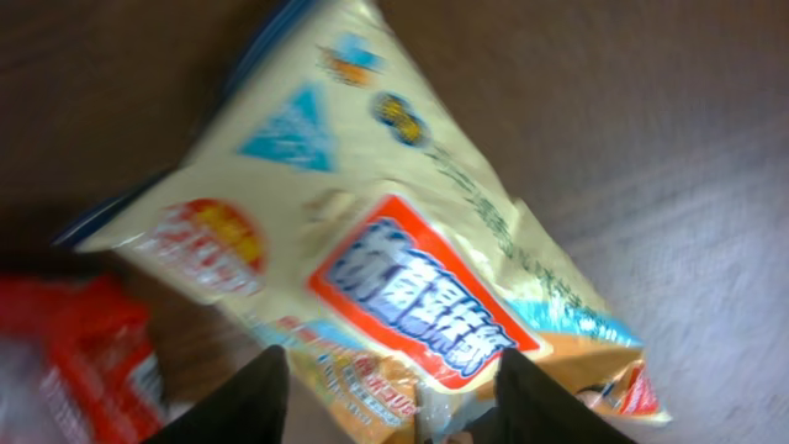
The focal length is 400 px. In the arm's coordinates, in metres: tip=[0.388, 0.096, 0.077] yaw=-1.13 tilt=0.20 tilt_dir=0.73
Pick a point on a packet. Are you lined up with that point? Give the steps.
Packet: at (333, 222)
Where the gripper would land: (398, 296)
Gap right in the picture ≈ -0.021 m
Gap up in the picture ≈ 0.025 m
Picture right, in the arm's axes = (cos(yaw), sin(yaw)) = (cos(-1.13), sin(-1.13)) = (0.427, -0.904)
Picture up, in the arm's axes = (-sin(yaw), cos(yaw)) = (0.904, 0.427)
Move = gap right × picture right + gap up × picture up = -0.021 × (0.427, -0.904) + 0.025 × (0.904, 0.427) = (0.014, 0.030) m
New position = tip + move = (0.388, 0.096) + (0.014, 0.030) = (0.402, 0.126) m
Distance to move = √(0.014² + 0.030²) = 0.033 m
Lined up (within 0.02 m)? 0.033 ≥ 0.02, so no
